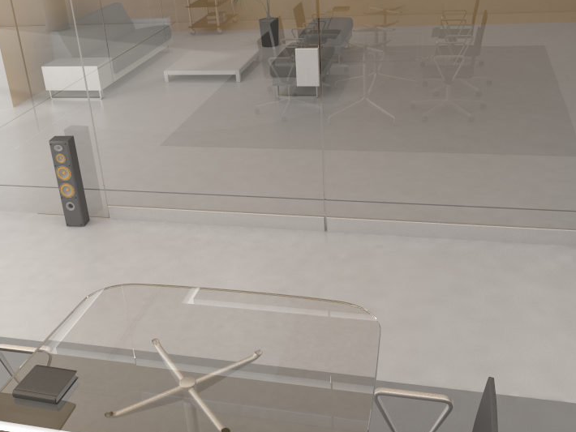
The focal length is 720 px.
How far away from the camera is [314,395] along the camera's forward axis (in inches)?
99.9

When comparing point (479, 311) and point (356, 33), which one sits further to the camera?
point (356, 33)

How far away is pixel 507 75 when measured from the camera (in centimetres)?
443

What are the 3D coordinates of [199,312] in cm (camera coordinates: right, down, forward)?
(-37, 41, 304)

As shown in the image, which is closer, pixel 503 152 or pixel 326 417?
pixel 326 417

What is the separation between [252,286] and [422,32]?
1886mm

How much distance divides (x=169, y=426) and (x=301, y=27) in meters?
2.91

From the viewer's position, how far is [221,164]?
16.8ft

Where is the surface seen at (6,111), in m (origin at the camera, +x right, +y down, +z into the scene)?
(-2.15, -0.80, 5.35)

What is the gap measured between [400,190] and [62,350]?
276cm

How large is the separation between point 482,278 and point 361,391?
7.20 ft

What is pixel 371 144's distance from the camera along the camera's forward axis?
482 centimetres

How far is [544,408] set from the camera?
3.48 m

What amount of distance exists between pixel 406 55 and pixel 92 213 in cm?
271

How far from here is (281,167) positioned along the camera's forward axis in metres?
5.04

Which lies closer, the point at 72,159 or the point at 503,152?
the point at 503,152

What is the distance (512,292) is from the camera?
4375 mm

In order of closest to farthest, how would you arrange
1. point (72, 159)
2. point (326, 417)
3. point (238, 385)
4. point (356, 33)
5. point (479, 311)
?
point (326, 417), point (238, 385), point (479, 311), point (356, 33), point (72, 159)

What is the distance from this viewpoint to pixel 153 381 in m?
2.64

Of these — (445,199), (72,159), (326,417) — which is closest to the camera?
(326,417)

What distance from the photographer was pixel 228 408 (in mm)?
2496

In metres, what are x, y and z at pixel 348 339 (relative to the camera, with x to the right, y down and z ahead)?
(0.23, 0.48, 2.82)

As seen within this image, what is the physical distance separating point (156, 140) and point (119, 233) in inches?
30.2
